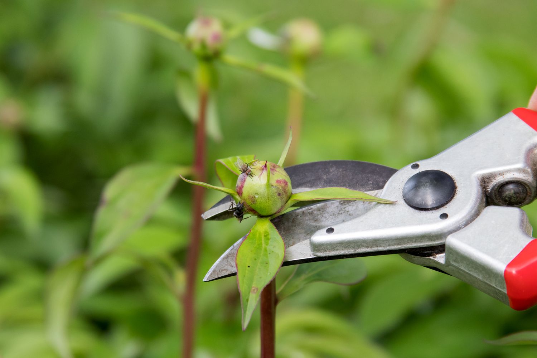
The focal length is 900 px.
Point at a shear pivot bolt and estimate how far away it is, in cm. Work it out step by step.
Position in the image: (428, 190)
Endpoints: (402, 195), (454, 184)
Apparent size = √((454 - 402)² + (195 - 184)²) = 53 px
True size ≈ 2.1 cm
Depth = focal length · true size / apparent size = 900 · 2.1 / 53 = 35.7 cm
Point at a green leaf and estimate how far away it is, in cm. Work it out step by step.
Position in the image: (329, 196)
Endpoints: (271, 217), (394, 202)
Apparent size = √((394 - 271)² + (217 - 202)²) = 124 px
True size ≈ 4.3 cm
Depth = focal length · true size / apparent size = 900 · 4.3 / 124 = 31.2 cm
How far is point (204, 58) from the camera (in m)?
0.433
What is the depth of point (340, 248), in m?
0.332
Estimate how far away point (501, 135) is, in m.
0.366
